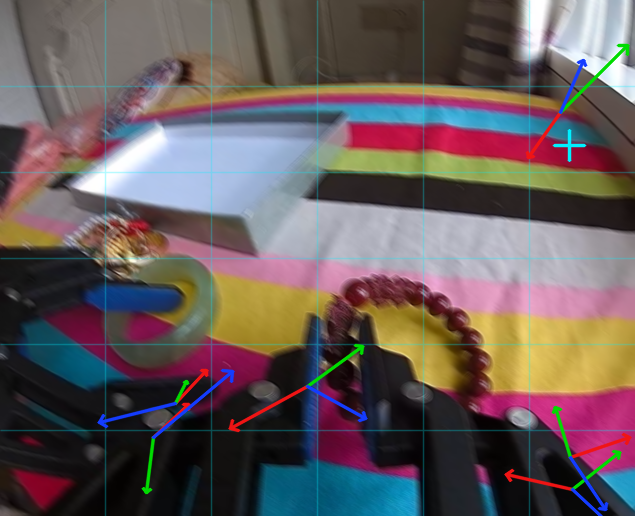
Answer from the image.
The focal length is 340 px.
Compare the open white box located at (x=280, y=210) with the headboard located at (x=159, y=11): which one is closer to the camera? open white box
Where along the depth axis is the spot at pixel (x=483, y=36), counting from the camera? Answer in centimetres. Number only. 58.1
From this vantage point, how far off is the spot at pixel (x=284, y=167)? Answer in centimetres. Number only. 29.7
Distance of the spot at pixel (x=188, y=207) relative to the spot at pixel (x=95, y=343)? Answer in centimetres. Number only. 14.1
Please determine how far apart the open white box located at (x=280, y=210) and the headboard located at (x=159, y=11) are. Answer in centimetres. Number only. 136.0
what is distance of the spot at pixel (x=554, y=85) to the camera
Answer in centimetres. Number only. 41.7
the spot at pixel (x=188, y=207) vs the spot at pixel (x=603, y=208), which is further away spot at pixel (x=188, y=207)
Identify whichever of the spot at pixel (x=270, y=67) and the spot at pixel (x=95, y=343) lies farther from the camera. spot at pixel (x=270, y=67)
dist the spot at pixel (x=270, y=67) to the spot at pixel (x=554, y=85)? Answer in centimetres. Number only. 93.8
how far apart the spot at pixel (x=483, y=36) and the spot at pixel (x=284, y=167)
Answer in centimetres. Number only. 64.5
